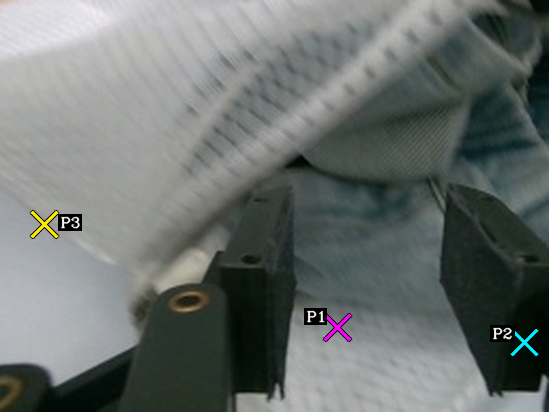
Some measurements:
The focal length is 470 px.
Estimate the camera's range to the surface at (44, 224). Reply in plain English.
Measured from the camera, the surface at (44, 224) is 23.8 cm away.
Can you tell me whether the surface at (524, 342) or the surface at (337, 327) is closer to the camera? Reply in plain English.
In this photo, of the surface at (524, 342) and the surface at (337, 327), the one closer to the camera is the surface at (524, 342).
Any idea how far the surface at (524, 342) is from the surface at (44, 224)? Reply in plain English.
As the crow flies, the surface at (524, 342) to the surface at (44, 224) is 22.6 cm.
